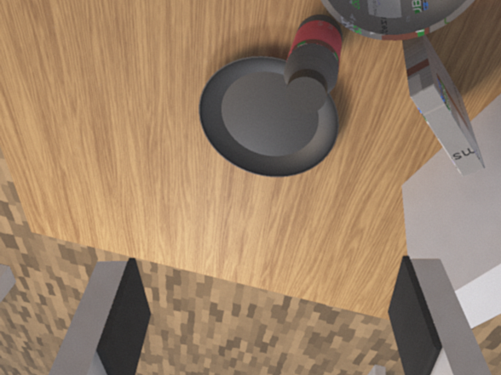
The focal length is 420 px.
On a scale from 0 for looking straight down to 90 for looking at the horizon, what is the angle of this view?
approximately 44 degrees
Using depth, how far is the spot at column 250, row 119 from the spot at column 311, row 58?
approximately 0.154 m
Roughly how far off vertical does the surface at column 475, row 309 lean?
approximately 90 degrees
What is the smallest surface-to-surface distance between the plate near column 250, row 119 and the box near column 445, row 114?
approximately 0.078 m
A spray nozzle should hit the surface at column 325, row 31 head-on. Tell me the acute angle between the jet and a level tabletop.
approximately 0 degrees
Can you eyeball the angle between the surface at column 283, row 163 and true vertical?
approximately 66 degrees
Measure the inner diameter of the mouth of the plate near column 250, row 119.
approximately 0.146 m
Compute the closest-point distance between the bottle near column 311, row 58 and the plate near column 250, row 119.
approximately 0.005 m
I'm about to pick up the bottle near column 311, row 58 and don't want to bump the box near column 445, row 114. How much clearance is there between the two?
approximately 0.051 m
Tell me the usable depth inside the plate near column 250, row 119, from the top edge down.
approximately 0.012 m
